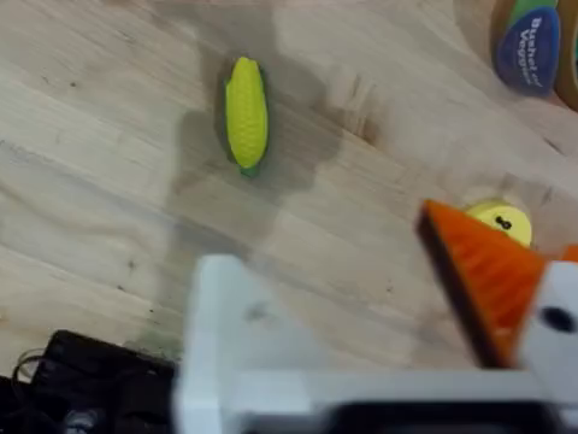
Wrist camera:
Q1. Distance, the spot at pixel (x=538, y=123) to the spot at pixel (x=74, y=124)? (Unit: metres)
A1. Approximately 0.436 metres.

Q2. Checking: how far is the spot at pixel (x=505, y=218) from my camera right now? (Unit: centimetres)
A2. Approximately 46.6 centimetres.

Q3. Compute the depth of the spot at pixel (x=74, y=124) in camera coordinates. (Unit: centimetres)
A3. Approximately 34.2 centimetres.

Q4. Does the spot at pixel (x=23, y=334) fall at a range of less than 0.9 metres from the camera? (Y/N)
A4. Y.

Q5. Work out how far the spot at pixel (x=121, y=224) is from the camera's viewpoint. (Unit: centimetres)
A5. Approximately 37.2 centimetres.

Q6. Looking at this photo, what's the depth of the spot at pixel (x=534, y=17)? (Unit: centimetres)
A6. Approximately 37.2 centimetres.

